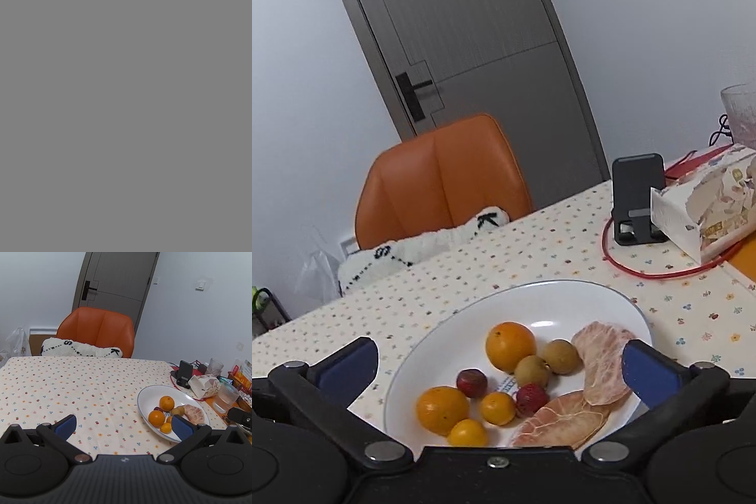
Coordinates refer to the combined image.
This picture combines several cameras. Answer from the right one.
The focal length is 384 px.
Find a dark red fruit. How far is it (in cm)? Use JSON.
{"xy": [472, 383], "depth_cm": 28.6}
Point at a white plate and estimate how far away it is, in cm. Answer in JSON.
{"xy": [569, 296], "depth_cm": 32.8}
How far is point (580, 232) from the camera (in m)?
0.499
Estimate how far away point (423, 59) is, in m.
1.560
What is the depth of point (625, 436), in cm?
6.1
